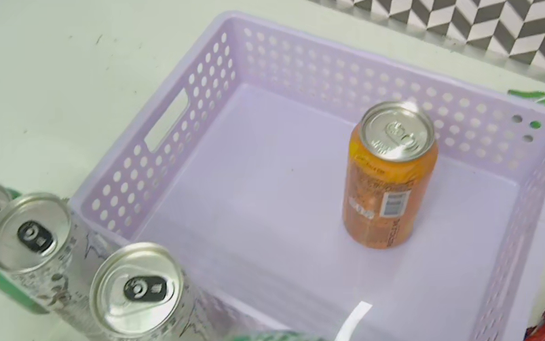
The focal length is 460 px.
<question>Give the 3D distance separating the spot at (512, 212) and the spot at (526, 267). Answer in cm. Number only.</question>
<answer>12.3</answer>
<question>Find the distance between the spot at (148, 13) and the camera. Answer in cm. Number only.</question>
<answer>62.0</answer>
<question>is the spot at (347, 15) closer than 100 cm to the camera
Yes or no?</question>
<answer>Yes.</answer>
